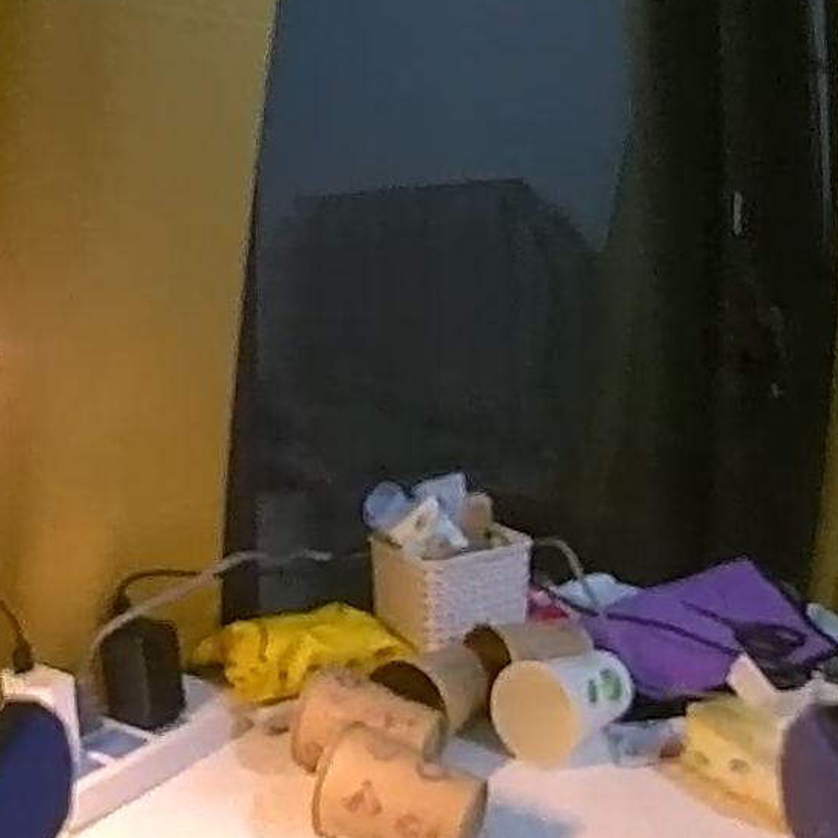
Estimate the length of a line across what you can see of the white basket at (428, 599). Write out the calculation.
True span ≈ 12.2 cm
Opposite edges: (374, 596), (528, 582)
Span in the image = √((528 − 374)² + (596 − 582)²) = 155 px
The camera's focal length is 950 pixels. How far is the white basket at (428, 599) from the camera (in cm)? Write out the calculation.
Distance = focal length × true span ÷ span in the image = 950 × 12.2 ÷ 155 = 74.8 cm
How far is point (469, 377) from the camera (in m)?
1.076
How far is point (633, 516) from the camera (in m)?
1.393
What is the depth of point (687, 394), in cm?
132.4
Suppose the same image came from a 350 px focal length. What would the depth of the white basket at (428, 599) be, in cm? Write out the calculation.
Distance = focal length × true span ÷ span in the image = 350 × 12.2 ÷ 155 = 27.5 cm
